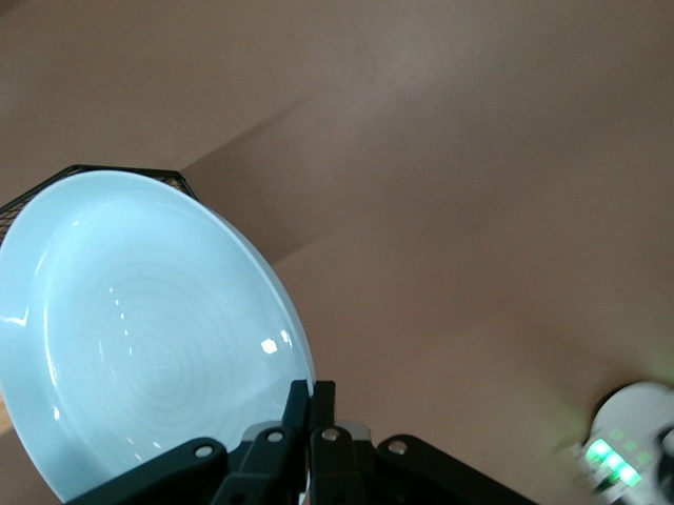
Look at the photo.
the plate at <147, 337> or the point at <376, 326> in front: The plate at <147, 337>
distance from the point at <24, 244> to the plate at <147, 337>: 6.3 centimeters
front-most of the point at <24, 244>, the point at <579, 202>: The point at <24, 244>
